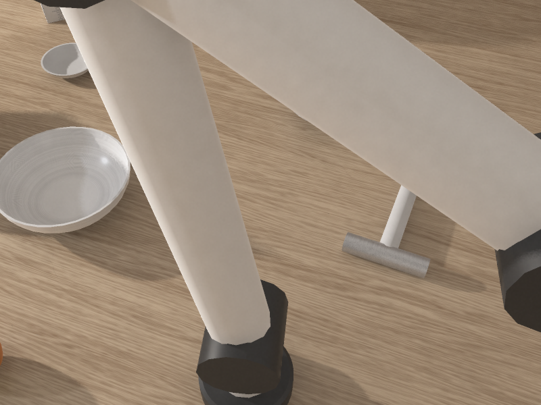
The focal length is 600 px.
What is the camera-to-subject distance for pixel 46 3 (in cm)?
27.5

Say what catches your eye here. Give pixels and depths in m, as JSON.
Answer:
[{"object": "bowl", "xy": [64, 61], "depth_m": 1.052}]

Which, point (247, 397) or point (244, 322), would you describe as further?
point (247, 397)

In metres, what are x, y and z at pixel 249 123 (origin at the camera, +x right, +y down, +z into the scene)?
(-0.034, -0.127, 0.959)

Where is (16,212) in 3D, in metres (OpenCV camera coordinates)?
(-0.343, 0.013, 0.810)

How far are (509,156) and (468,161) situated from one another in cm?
2.1

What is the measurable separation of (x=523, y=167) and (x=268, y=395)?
424 mm

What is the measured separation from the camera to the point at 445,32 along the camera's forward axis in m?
1.125

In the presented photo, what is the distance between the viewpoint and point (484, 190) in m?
0.294

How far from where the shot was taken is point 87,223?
774 mm

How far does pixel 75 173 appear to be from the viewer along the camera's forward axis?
878 mm

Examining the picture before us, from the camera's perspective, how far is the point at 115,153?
33.93 inches

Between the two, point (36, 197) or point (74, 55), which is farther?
point (74, 55)

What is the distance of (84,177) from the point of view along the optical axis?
2.868 ft

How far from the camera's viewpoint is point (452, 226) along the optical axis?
2.709 ft

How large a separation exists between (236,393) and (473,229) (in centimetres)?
38.6

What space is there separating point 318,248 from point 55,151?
408 millimetres

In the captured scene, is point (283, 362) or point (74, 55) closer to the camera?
point (283, 362)
